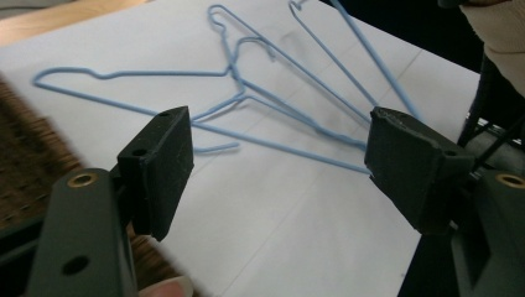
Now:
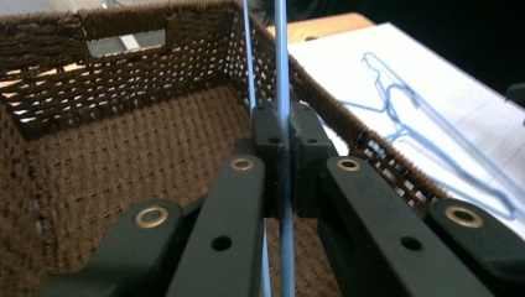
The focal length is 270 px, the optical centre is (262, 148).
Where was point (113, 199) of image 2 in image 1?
out of view
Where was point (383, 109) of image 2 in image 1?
[225, 71]
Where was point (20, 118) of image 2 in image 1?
out of view
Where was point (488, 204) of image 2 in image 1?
[350, 163]
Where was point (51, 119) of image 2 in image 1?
out of view
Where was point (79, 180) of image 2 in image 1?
out of view
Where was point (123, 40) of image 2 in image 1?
out of view
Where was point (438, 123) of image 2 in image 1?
[298, 73]
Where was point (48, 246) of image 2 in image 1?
out of view
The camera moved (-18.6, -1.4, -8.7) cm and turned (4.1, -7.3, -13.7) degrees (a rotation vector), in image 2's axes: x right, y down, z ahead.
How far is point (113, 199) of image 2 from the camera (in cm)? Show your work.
Same point in image 1: out of view, so can't triangulate
Estimated depth ~ 25.8 cm
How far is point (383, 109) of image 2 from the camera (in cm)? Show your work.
Same point in image 1: (225, 71)
Lens distortion: small
With the camera's turn undone = (225, 71) rotated by (-4.1, 7.3, 13.7) degrees = (276, 89)
Parallax in x = 276 - 383 = -107 px
Pixels from centre = 276 - 262 = 14 px
Depth = (focal length * move right - pixels from centre * move ahead) / parallax = (270 * (-18.6) - 14 * (-8.7)) / (-107) = (-5022 - (-121.8)) / (-107) = -4900.2 / (-107) = 45.8 cm
